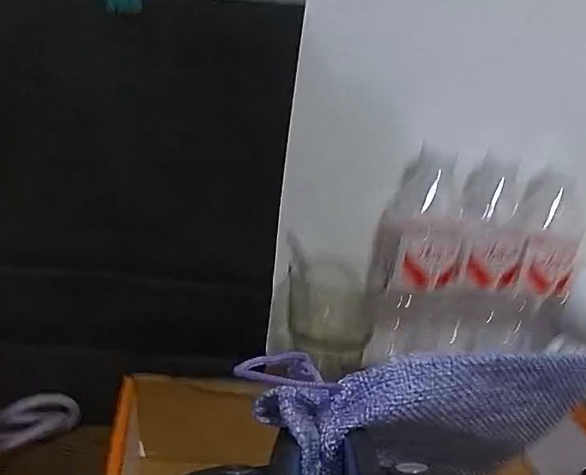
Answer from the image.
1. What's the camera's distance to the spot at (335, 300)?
approximately 53.6 centimeters
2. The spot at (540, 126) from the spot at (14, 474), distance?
approximately 53.4 centimeters
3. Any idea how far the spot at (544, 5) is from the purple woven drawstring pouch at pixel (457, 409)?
approximately 47.3 centimeters
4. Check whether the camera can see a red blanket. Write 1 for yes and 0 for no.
0
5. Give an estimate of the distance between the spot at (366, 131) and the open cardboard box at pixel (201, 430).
approximately 28.2 centimeters
